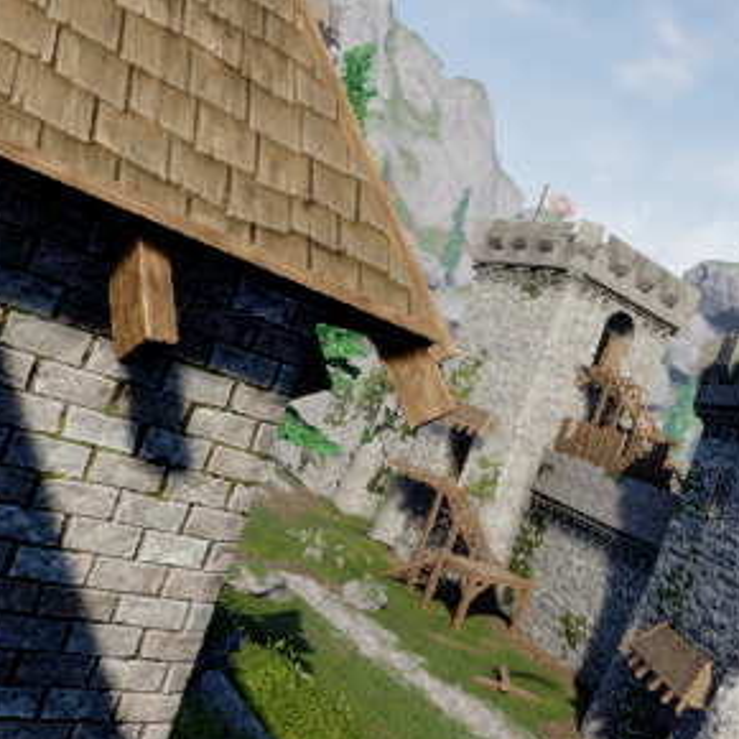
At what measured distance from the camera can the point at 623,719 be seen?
29.6 metres

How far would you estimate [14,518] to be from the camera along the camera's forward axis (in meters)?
4.47

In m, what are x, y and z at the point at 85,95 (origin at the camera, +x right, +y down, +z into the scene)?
(-1.26, -1.25, 4.10)

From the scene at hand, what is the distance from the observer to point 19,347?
4361mm

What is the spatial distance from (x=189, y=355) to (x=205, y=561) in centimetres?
123

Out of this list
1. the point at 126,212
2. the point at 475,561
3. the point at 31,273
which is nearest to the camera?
the point at 126,212

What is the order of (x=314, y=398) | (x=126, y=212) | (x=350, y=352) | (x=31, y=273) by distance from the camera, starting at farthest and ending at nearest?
(x=314, y=398)
(x=350, y=352)
(x=31, y=273)
(x=126, y=212)

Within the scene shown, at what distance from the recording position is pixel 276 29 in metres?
5.06

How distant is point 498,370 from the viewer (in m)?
50.1

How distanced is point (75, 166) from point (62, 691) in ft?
9.14

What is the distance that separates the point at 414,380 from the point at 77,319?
70.1 inches

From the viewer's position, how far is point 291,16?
17.0 ft

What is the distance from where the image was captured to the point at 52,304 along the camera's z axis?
4397mm

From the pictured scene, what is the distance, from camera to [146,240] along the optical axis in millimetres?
4078

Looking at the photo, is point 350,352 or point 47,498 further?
point 350,352

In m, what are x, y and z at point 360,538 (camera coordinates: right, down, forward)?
(-0.25, 10.80, 51.95)

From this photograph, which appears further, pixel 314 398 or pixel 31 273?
pixel 314 398

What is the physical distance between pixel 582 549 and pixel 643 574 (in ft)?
18.4

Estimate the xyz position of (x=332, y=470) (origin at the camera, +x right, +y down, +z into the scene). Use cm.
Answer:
(-261, 851, 6903)

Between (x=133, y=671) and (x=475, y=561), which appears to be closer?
(x=133, y=671)

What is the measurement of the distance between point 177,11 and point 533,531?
44.8 meters

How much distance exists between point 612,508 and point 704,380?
32.4 ft

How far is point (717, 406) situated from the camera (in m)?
30.0
